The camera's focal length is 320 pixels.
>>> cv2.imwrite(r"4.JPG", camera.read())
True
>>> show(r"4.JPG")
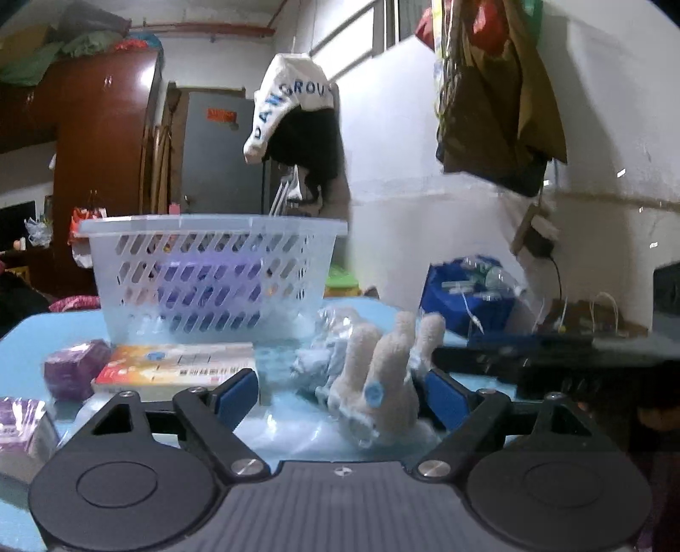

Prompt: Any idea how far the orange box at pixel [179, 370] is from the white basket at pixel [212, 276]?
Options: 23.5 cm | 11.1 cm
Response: 11.1 cm

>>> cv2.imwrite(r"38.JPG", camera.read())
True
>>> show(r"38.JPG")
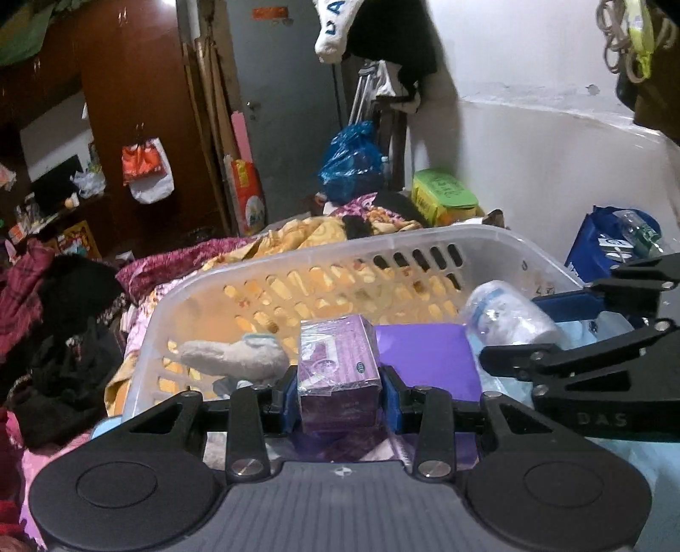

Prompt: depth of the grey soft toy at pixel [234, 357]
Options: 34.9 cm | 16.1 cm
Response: 16.1 cm

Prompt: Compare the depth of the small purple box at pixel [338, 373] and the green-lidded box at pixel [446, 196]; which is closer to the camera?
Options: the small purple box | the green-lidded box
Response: the small purple box

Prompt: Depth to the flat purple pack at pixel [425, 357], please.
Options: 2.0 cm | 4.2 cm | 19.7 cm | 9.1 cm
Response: 19.7 cm

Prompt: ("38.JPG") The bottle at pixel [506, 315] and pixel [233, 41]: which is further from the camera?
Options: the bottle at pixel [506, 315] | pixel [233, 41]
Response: pixel [233, 41]

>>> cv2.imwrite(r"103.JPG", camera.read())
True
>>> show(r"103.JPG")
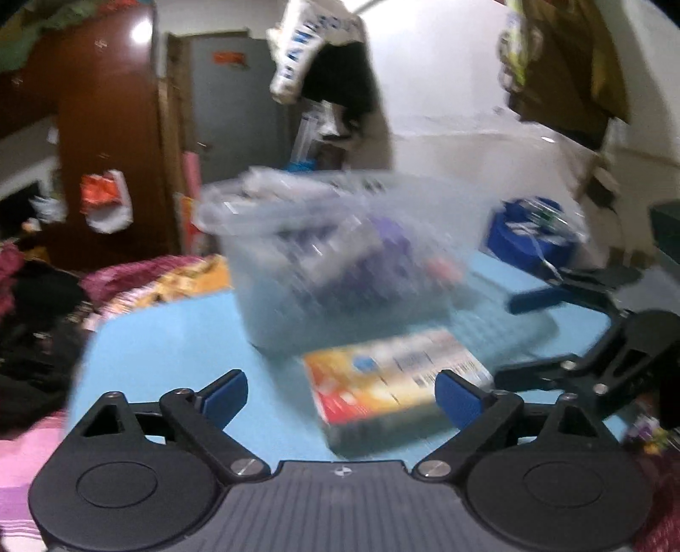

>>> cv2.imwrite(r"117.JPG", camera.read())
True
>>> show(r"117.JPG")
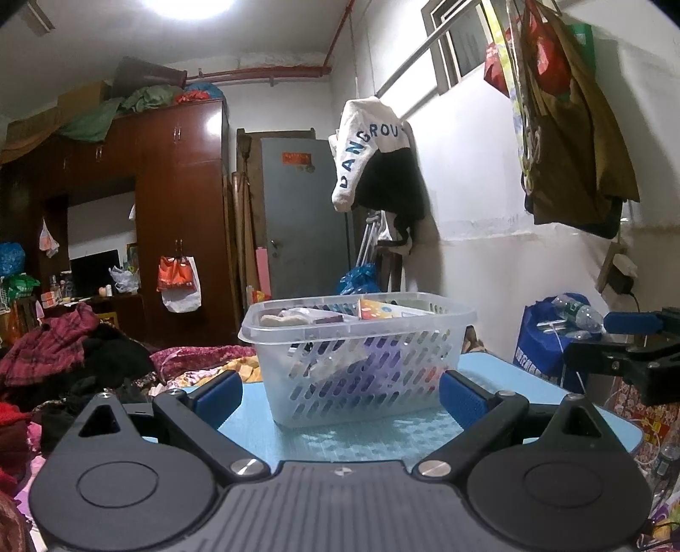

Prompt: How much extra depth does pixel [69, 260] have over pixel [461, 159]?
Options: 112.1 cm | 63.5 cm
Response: 112.1 cm

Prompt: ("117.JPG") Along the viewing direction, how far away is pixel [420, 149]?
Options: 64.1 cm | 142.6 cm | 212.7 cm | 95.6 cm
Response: 142.6 cm

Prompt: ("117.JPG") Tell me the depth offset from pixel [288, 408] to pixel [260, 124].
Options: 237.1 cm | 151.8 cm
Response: 237.1 cm

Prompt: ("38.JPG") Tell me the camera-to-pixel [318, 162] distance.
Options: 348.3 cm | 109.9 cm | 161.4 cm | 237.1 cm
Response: 237.1 cm

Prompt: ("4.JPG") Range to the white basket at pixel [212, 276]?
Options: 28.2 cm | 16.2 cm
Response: 28.2 cm

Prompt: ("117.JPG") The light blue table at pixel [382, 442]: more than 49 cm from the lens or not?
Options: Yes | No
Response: No

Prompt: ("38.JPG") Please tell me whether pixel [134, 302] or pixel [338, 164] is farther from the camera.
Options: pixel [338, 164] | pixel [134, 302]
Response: pixel [338, 164]

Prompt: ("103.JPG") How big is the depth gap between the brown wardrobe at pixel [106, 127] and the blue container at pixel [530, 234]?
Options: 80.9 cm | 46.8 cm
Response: 80.9 cm

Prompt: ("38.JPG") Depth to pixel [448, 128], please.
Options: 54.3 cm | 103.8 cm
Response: 103.8 cm

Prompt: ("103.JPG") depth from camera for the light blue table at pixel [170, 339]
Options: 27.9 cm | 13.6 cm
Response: 27.9 cm

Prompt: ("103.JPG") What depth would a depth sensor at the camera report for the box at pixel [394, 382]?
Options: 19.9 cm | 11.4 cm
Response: 19.9 cm

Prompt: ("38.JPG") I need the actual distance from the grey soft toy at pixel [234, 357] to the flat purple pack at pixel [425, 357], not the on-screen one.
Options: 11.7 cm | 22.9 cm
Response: 11.7 cm

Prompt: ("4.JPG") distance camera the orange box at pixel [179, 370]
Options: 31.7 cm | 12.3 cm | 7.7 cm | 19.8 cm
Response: 19.8 cm

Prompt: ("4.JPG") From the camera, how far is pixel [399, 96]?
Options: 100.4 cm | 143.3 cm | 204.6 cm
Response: 100.4 cm

